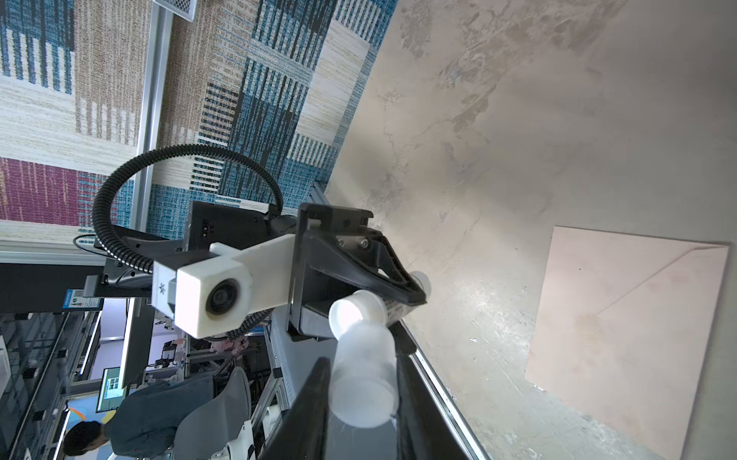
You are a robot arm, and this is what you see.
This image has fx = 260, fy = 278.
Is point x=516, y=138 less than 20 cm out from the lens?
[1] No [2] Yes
1
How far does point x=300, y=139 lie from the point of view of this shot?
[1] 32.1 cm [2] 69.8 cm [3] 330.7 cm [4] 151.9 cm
2
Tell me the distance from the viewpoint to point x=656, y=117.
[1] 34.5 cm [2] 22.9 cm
2
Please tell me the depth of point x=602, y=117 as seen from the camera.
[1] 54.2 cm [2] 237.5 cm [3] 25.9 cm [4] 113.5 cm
3
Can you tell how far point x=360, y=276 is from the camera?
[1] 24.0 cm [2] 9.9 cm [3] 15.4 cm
3
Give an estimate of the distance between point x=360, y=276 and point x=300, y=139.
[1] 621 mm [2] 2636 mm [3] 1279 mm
1
